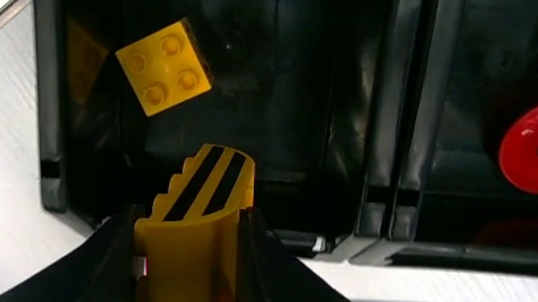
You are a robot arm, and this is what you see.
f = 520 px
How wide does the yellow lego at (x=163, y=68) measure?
3.2 centimetres

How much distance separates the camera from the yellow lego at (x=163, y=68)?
22.2 centimetres

